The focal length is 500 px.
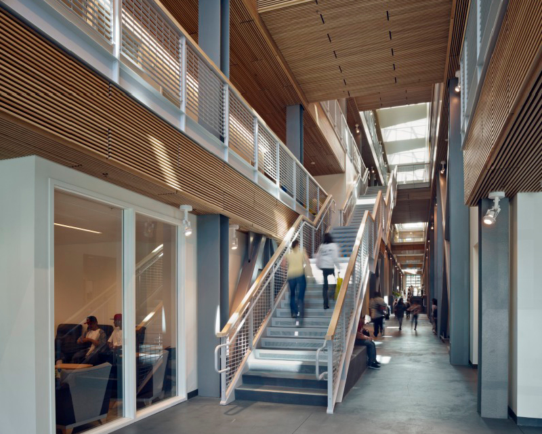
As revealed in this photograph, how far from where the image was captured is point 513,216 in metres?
6.64

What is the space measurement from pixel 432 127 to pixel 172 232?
15.2m

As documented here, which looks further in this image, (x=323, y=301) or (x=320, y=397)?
(x=323, y=301)

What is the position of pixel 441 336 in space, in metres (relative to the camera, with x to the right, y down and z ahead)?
(5.23, 3.67, 15.50)

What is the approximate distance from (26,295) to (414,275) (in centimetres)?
7119

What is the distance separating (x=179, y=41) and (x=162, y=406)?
4.88 meters

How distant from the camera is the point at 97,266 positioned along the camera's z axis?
589cm

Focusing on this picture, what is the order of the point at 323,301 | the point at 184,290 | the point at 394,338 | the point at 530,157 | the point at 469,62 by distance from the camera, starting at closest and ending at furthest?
the point at 530,157, the point at 469,62, the point at 184,290, the point at 323,301, the point at 394,338

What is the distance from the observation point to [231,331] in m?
7.71

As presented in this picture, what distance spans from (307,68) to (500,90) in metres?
7.74

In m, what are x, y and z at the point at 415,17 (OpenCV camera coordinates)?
(2.62, -3.62, 9.16)

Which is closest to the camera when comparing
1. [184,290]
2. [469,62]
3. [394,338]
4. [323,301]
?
[469,62]

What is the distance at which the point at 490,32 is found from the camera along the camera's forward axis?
4.27 meters

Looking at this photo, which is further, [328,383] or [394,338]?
[394,338]

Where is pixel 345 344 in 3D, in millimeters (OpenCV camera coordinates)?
(1157, 1991, 7871)

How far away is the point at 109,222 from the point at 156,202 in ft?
3.12

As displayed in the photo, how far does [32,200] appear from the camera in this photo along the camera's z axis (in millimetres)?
4805

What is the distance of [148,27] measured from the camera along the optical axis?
231 inches

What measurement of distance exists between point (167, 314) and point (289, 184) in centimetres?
568

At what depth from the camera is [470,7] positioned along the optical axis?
5812 mm

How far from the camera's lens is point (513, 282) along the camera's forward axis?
6.59 metres

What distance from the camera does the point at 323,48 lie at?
10375 mm
